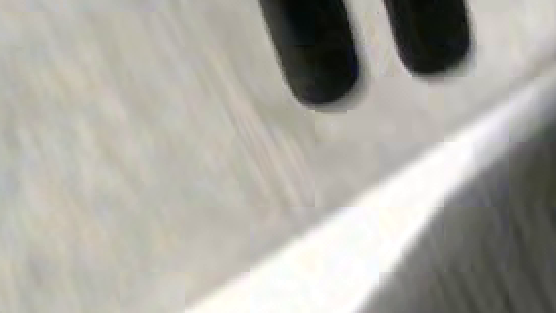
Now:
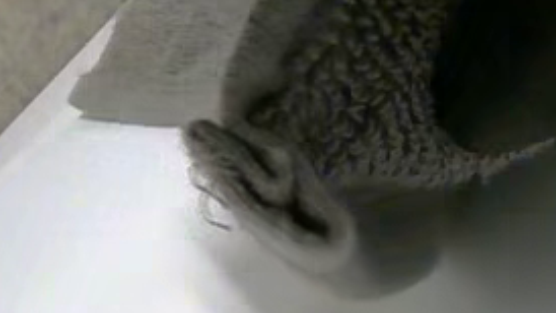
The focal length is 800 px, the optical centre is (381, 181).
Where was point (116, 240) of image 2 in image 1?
out of view
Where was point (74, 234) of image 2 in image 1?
out of view
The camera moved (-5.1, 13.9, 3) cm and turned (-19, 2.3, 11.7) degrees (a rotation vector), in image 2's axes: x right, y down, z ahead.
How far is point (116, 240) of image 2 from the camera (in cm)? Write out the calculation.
Same point in image 1: out of view, so can't triangulate
Depth by eye ≈ 27.0 cm
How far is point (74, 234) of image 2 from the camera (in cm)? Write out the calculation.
Same point in image 1: out of view, so can't triangulate
Depth by eye ≈ 30.0 cm
